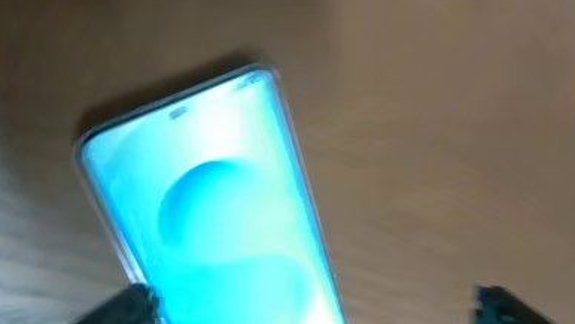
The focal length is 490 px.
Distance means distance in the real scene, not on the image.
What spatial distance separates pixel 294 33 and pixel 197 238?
8.5 cm

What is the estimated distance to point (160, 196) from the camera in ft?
0.550

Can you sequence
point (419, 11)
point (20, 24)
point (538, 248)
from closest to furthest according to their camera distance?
point (20, 24) < point (419, 11) < point (538, 248)

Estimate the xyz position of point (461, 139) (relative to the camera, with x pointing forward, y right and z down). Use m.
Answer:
(0.250, 0.091, -0.012)

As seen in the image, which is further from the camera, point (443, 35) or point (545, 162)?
point (545, 162)

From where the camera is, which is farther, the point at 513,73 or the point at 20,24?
the point at 513,73

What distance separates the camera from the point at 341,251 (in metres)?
0.227

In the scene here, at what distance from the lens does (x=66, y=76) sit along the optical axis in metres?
0.150

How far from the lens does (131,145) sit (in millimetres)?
159

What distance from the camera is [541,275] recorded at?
0.326m

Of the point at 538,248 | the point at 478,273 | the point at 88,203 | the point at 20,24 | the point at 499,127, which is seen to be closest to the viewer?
the point at 20,24

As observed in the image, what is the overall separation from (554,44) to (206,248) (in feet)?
0.748

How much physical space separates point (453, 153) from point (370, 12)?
0.092m

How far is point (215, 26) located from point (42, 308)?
111 mm

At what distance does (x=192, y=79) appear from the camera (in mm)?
170

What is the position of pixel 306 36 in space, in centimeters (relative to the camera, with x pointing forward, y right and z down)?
(18.8, 0.7, -4.9)

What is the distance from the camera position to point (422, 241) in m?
0.254

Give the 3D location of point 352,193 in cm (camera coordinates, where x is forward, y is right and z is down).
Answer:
(22.1, 3.0, 1.4)

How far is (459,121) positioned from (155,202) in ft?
0.519

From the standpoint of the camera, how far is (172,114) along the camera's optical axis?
16.2cm

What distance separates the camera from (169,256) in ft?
0.577

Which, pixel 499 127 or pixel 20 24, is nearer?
pixel 20 24

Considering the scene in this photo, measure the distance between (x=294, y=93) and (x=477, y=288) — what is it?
0.182 meters
